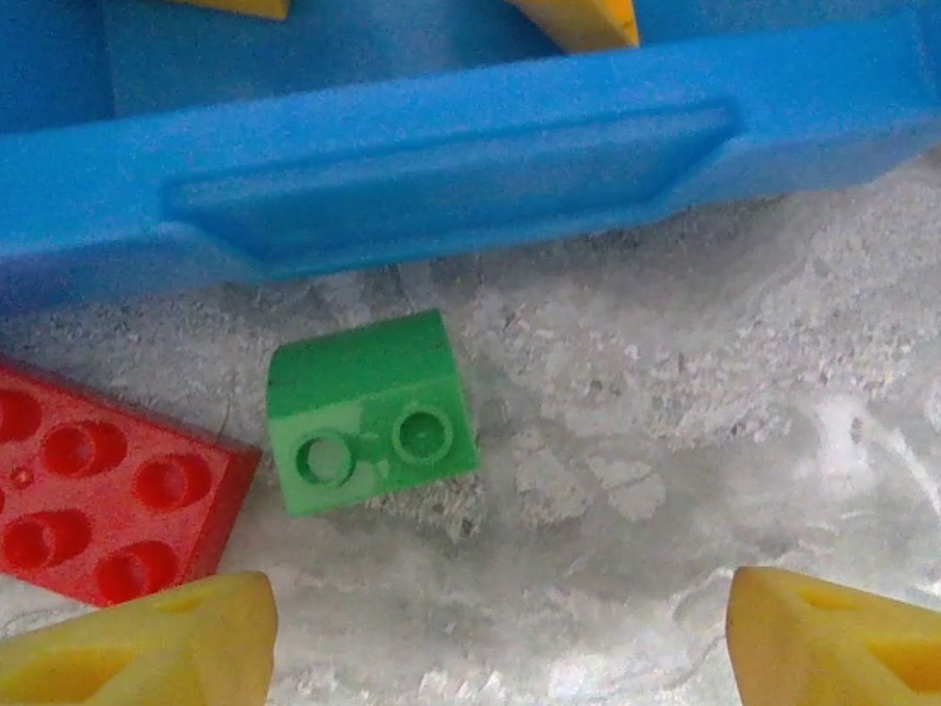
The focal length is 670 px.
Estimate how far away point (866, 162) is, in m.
0.104
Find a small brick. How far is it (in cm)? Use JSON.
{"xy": [370, 417], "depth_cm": 10.6}
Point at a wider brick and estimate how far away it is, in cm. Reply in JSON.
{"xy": [74, 492], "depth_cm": 11.3}
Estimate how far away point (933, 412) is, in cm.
14.2
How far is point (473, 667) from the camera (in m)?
0.131
